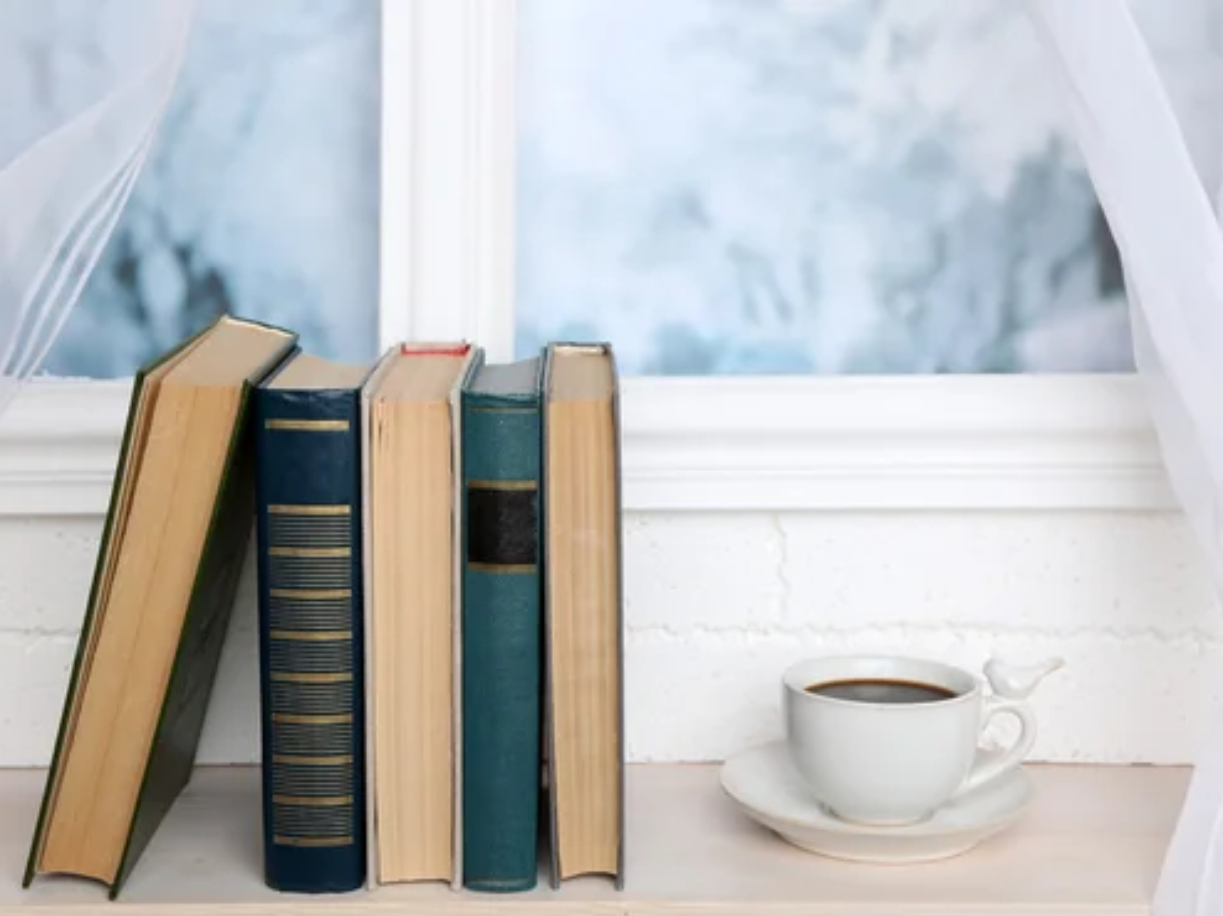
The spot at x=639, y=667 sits 124.0 centimeters from the camera.
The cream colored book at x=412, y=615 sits 107.9 centimeters from the camera.
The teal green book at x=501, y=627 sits 107.1 centimeters from the camera.
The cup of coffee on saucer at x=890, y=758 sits 108.4 centimeters from the camera.
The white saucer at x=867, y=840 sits 110.7 centimeters from the camera.
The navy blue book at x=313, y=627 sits 107.1 centimeters from the camera.
